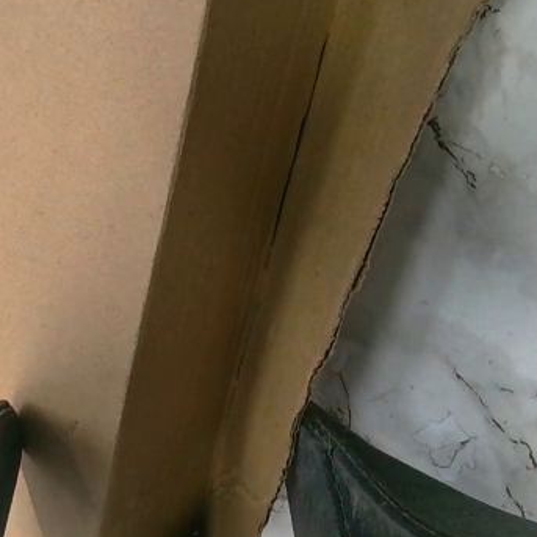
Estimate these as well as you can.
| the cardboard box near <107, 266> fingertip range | 4 cm |
